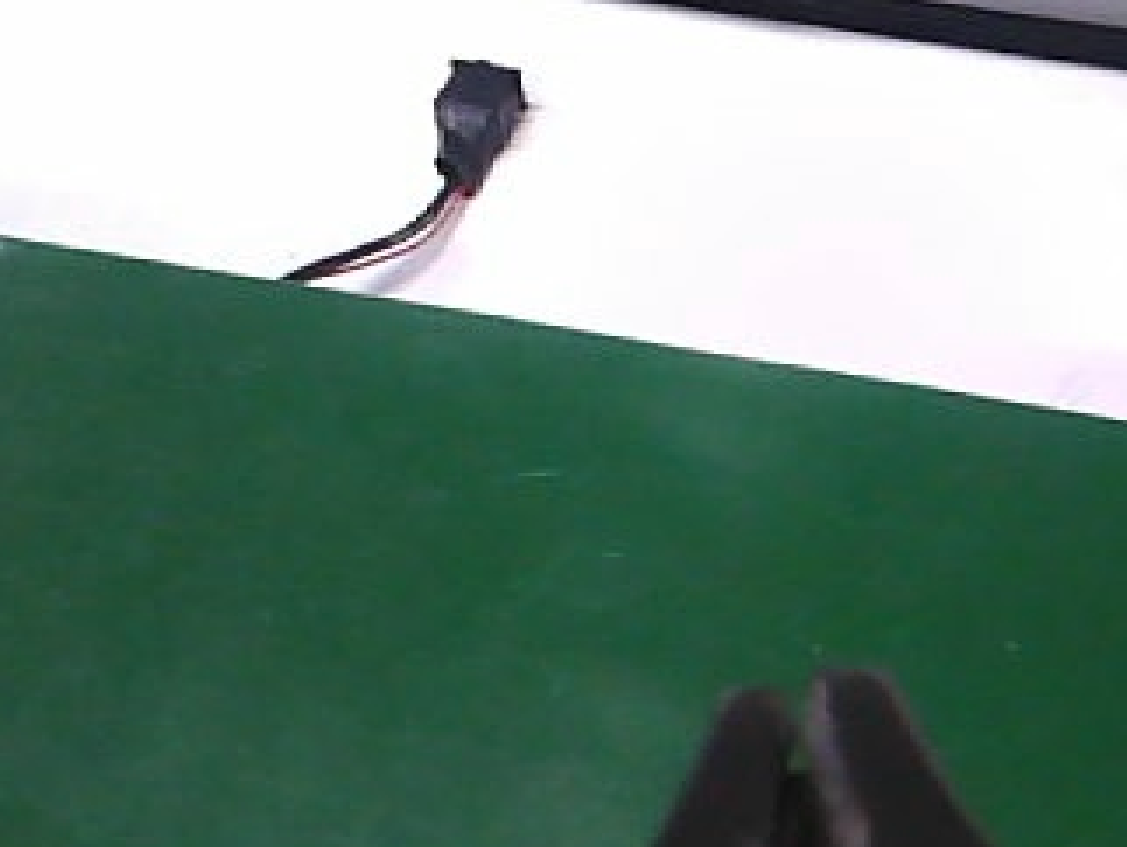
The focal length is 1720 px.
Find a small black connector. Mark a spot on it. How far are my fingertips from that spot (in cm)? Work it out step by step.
Where the fingertips would meet: pixel (831, 821), depth: about 11.7 cm
Small black connector: pixel (484, 99), depth: about 47.3 cm
Ahead = object depth - fingertip depth = 47.3 - 11.7 = 35.6 cm
Right of the fingertips: about -8.6 cm
Down from the fingertips: about -10.0 cm
Straight-line distance = sqrt(ahead^2 + right^2 + down^2) = sqrt(35.6^2 + (-8.6)^2 + (-10.0)^2) = 38.0 cm
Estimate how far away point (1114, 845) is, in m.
0.284
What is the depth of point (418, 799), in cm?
29.1
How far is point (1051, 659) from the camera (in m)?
0.304
